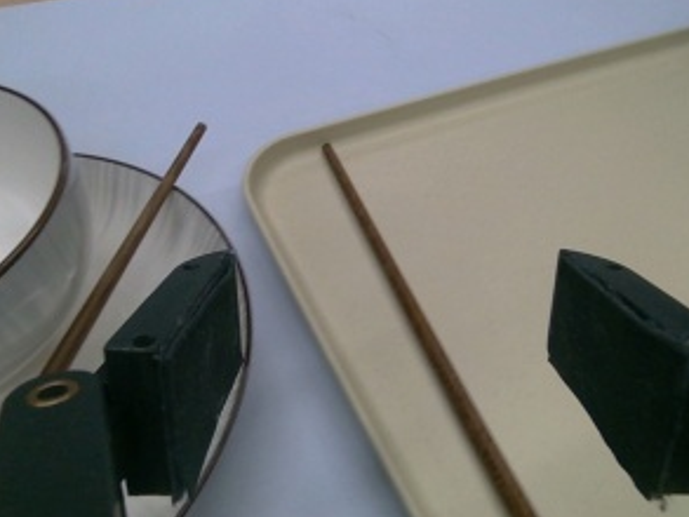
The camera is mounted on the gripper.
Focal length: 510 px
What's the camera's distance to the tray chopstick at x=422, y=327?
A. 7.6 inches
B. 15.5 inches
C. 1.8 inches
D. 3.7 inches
A
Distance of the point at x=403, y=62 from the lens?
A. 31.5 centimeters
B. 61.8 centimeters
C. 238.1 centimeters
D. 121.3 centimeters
A
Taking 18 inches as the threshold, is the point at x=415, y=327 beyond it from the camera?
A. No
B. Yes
A
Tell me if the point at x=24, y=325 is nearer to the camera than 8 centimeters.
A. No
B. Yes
A
